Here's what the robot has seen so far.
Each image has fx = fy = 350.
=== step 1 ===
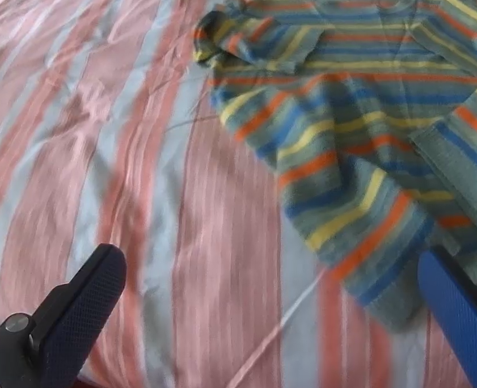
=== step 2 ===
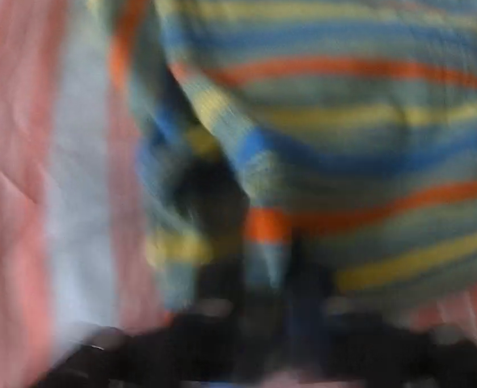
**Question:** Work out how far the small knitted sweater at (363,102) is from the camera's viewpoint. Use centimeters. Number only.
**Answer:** 16.3

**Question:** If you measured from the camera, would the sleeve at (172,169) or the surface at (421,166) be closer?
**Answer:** sleeve at (172,169)

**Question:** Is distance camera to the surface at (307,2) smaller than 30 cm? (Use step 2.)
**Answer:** yes

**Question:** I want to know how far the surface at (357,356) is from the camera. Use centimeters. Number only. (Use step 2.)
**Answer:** 7.3

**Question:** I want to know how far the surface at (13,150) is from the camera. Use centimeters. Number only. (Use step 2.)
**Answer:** 12.5

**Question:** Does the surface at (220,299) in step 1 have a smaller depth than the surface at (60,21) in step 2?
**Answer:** no

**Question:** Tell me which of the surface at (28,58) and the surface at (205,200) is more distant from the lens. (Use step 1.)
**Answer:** surface at (28,58)

